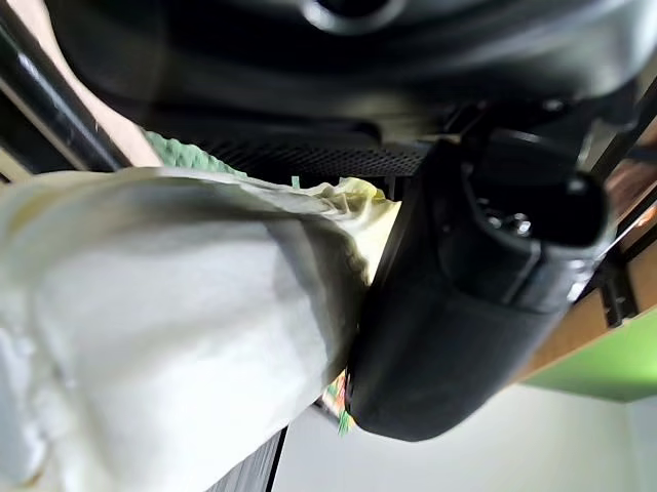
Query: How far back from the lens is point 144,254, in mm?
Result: Depth: 66 mm.
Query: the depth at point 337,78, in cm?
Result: Somewhere near 4.7 cm.
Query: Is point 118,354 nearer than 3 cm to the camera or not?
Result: no
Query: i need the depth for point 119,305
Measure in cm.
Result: Looks like 6.4 cm.
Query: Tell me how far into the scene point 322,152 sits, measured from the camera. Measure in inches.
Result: It's roughly 2.8 in from the lens.
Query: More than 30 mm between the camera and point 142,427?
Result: yes
